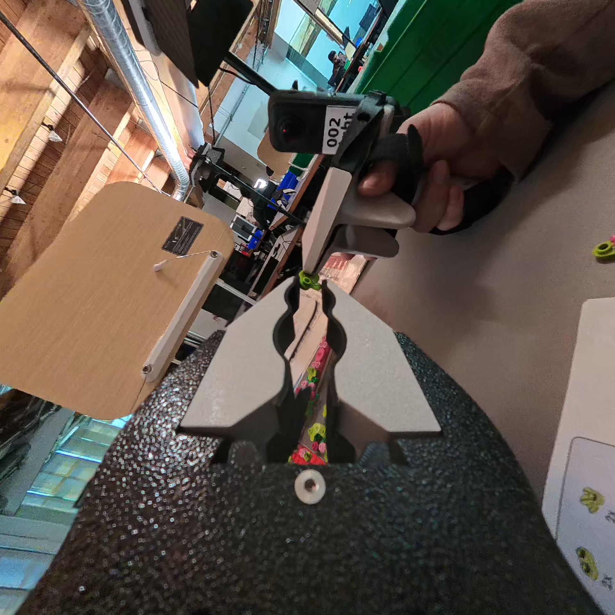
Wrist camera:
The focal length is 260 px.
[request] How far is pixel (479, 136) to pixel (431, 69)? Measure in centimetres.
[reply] 17.0 centimeters.
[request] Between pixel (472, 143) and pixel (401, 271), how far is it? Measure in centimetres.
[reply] 10.8 centimeters.
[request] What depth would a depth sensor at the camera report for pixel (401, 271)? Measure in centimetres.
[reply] 24.8 centimeters.
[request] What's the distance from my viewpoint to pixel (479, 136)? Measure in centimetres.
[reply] 16.9 centimeters.
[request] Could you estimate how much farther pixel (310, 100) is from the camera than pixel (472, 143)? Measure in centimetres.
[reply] 3.2 centimeters.
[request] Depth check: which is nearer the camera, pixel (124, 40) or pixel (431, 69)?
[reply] Pixel (431, 69).
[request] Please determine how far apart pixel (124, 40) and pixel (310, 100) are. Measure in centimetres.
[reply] 351.9 centimeters.
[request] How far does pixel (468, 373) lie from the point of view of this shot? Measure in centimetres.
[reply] 14.6 centimeters.
